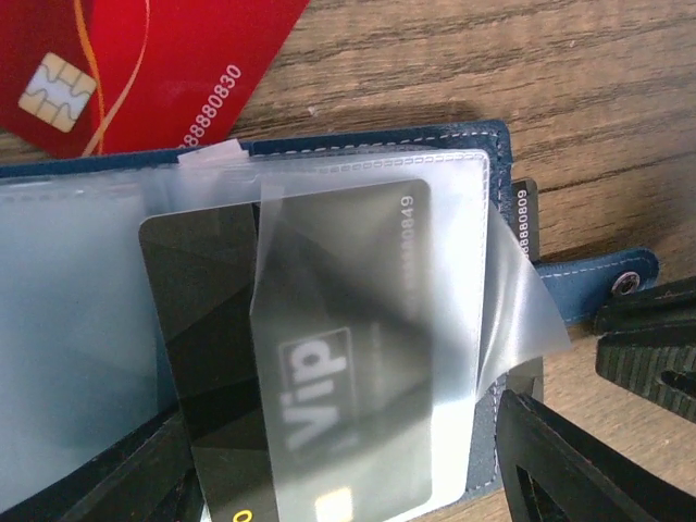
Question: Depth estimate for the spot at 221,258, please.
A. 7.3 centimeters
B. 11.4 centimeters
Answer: A

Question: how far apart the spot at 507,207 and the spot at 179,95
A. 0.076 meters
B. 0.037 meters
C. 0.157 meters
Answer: A

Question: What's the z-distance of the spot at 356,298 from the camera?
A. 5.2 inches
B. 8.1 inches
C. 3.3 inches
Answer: C

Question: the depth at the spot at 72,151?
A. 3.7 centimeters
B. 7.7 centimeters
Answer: B

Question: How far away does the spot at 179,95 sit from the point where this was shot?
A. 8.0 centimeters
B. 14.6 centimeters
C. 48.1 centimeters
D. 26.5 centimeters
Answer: A

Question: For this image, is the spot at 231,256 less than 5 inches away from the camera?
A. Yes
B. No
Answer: A

